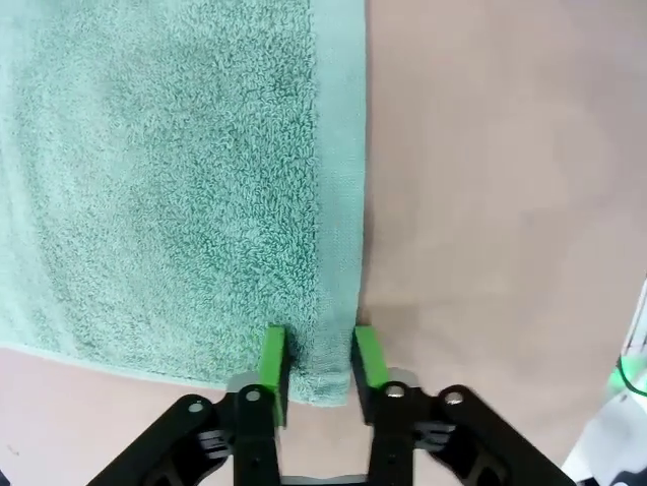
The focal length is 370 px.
Tell me the distance from the viewpoint to point (581, 386). No need to be exact. Answer in a sentence.
Answer: It's 158 mm away.
How far away does point (200, 416) sit from the point where this was shot? No need to be exact. Tell me briefly.
Answer: Depth: 88 mm.
Need the closer of point (112, 36) and point (218, 419) to the camera. Tell me briefly.
Answer: Should be point (218, 419).
Say which is nearer to the lens: point (634, 332) or point (39, 53). Answer in a sentence.
Answer: Point (39, 53) is closest.
distance camera point (491, 452)
No need to be exact. Answer in a sentence.
Answer: The depth is 73 mm.
Please estimate how far point (112, 36) lies from point (200, 416). No need to be exact. Answer in a sentence.
Answer: I'd say 144 mm.
